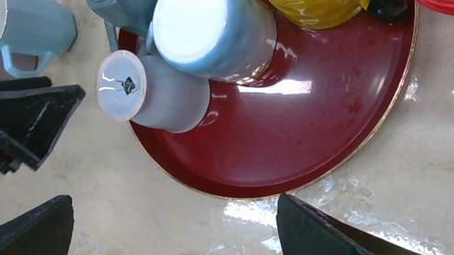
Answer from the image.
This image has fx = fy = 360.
Prompt: In a mirrored copy of this image, which would be further left, the blue mug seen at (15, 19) or the handle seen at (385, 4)?
Response: the handle

Prompt: In a left-right flipped copy of this picture, which side would the handle be on relative to the blue mug, left or right?
Response: left

